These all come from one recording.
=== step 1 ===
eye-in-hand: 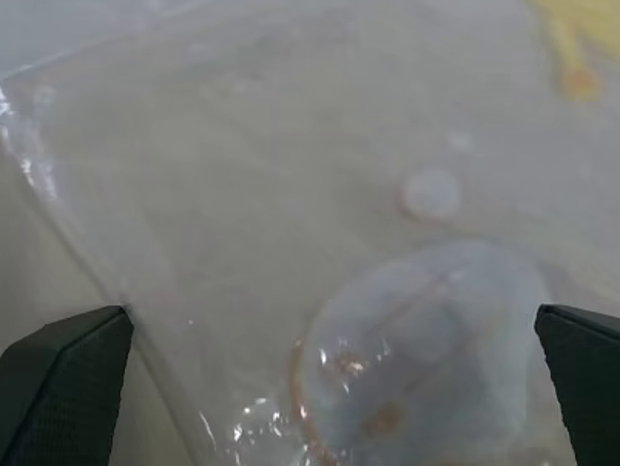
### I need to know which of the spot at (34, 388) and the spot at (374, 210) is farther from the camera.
The spot at (374, 210)

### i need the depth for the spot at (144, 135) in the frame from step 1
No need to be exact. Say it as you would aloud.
Eleven centimetres

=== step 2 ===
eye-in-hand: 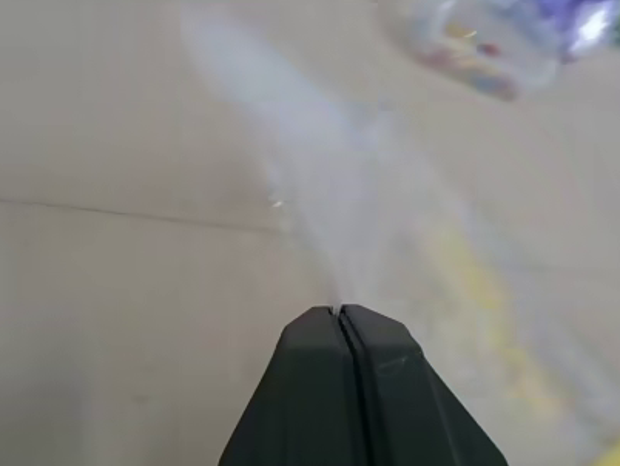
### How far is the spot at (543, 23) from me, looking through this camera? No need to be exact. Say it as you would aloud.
Fifty centimetres

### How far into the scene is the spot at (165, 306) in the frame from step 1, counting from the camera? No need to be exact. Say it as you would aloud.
Ten centimetres

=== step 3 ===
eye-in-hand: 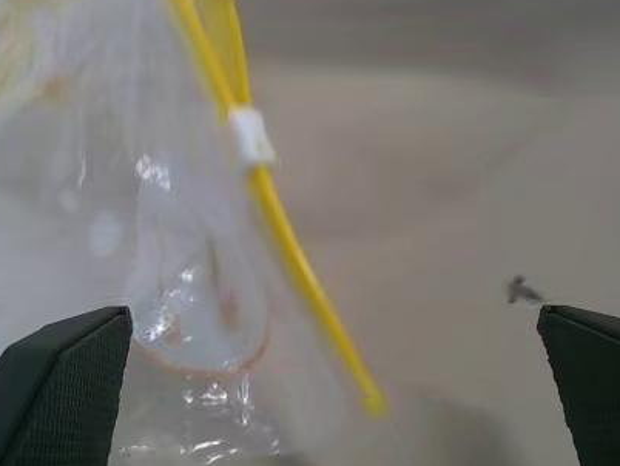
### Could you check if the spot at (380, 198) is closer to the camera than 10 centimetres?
No

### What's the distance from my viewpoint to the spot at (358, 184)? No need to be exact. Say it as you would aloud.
Sixteen centimetres

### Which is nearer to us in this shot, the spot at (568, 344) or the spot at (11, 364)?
The spot at (11, 364)

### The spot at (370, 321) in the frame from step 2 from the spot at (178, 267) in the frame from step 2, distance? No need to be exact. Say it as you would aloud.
Eleven centimetres

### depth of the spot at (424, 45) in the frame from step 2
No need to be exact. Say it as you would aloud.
Thirty-nine centimetres

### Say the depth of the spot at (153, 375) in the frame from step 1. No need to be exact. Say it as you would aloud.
Ten centimetres

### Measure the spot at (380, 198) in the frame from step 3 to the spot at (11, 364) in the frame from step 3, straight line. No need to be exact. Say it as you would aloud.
Ten centimetres

